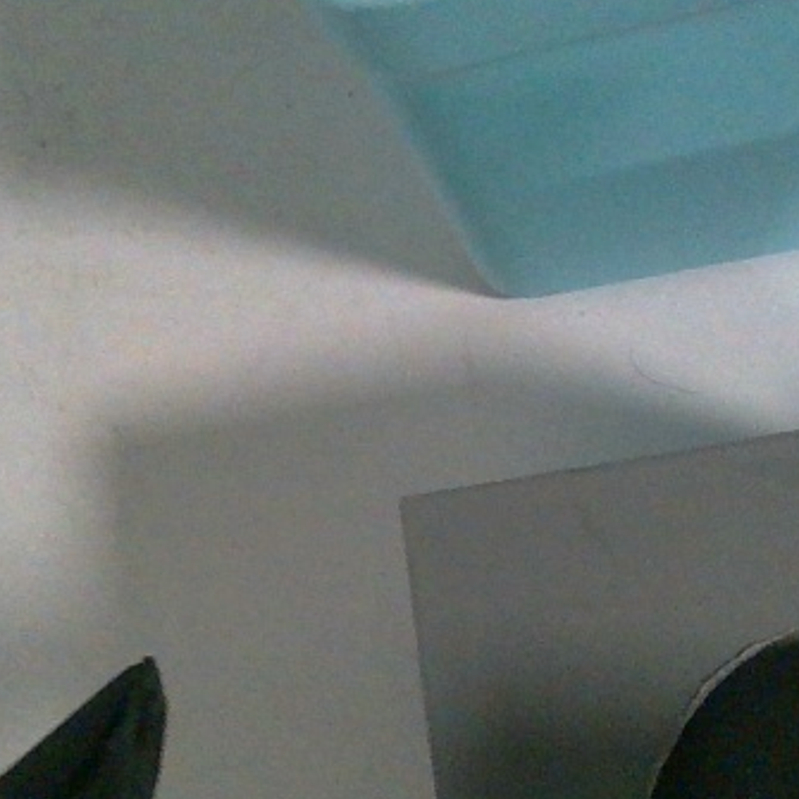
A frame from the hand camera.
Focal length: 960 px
Aligning the claw with the blue box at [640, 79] in the end effector's frame takes 19 mm right and 53 mm up.
The approach depth from the fingertips to the blue box is about 46 mm.
